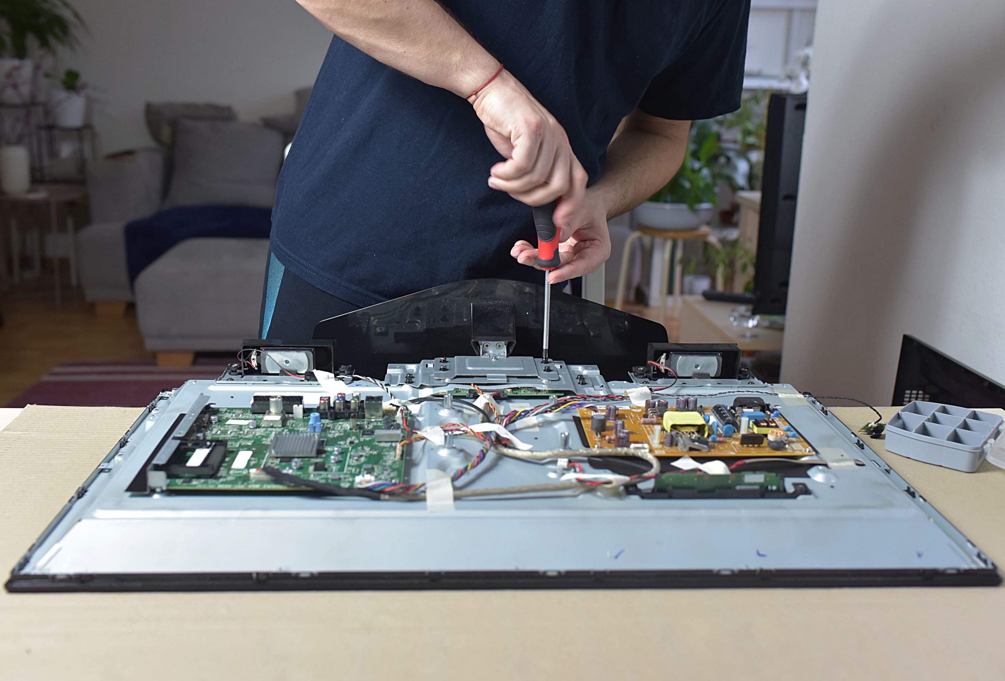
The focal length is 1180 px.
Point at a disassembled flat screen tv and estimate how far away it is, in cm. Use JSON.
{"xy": [492, 471], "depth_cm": 113.4}
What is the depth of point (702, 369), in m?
1.400
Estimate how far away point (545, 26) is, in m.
1.372
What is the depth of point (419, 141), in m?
1.470
